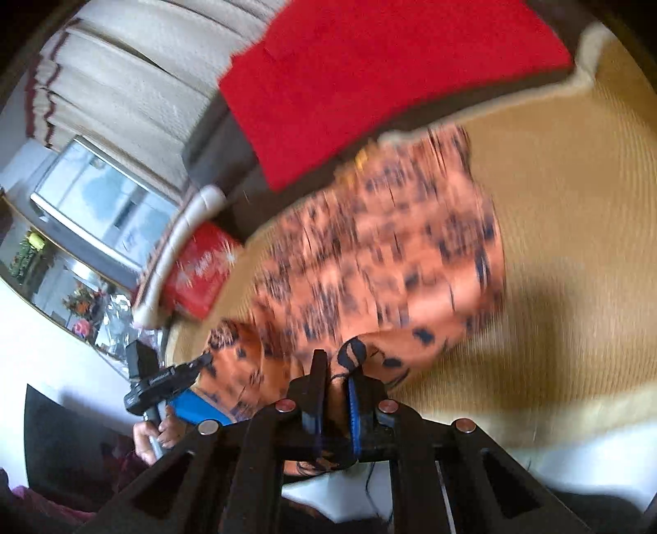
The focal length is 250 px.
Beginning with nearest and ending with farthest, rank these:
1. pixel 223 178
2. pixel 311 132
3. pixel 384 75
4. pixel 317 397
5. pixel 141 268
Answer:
pixel 317 397 → pixel 384 75 → pixel 311 132 → pixel 223 178 → pixel 141 268

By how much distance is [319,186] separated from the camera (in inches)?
24.99

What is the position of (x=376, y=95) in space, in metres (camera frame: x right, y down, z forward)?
(0.100, -0.407, 0.424)

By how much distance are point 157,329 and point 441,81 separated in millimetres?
1061

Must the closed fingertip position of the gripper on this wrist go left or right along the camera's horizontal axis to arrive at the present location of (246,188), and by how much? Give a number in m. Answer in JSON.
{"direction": "left", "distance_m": 0.274}

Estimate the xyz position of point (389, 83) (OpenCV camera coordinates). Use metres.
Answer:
(0.124, -0.422, 0.391)

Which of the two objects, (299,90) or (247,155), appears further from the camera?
(247,155)

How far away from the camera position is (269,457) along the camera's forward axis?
5.6cm

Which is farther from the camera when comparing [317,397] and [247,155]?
[247,155]

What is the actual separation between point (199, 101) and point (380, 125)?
2.635ft

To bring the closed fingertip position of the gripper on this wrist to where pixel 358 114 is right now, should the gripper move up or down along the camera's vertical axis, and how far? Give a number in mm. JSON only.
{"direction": "up", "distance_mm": 418}

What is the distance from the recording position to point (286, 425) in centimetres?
7.4

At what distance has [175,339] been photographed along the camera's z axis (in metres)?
0.821

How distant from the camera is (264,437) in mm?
63

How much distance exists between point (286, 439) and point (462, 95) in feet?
1.880

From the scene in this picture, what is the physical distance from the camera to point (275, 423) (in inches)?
2.76

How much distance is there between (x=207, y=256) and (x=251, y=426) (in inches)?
31.51

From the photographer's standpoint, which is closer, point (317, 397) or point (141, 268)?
point (317, 397)

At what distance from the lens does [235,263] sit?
0.831 m

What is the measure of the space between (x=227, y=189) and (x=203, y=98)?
1.477 feet

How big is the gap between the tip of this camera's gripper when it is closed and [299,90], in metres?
0.631

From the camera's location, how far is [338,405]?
0.089 m

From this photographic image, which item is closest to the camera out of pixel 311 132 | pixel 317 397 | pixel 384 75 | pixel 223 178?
pixel 317 397

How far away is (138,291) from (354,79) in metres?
0.808

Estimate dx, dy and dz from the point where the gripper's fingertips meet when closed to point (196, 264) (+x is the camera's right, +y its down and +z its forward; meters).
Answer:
(-0.434, -0.096, 0.597)

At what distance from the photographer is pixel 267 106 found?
54.4cm

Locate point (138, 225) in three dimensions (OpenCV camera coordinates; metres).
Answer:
(-1.072, -0.321, 1.063)
